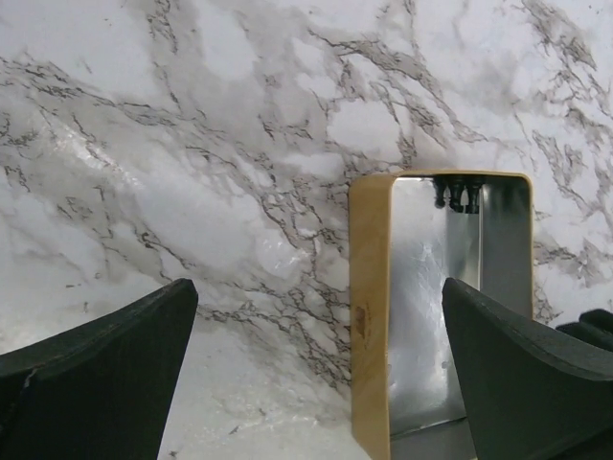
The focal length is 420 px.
Depth reading at the surface at (463, 208)?
A. 16 cm
B. 31 cm
C. 8 cm
D. 4 cm
Answer: B
How far from the surface at (343, 439) is the surface at (569, 206)?
A. 28 cm
B. 47 cm
Answer: A
Is the surface at (519, 156) at less than 80 cm from the camera?
A. No
B. Yes
Answer: B
From this vantage point, how far off is the surface at (384, 126)?
A. 28 cm
B. 17 cm
Answer: A
the surface at (85, 434) vs the surface at (569, 206), which is further away
A. the surface at (569, 206)
B. the surface at (85, 434)
Answer: A
Say the depth of the surface at (307, 415).
A. 15 cm
B. 27 cm
Answer: B
Depth reading at the surface at (343, 439)?
A. 14 cm
B. 28 cm
Answer: B
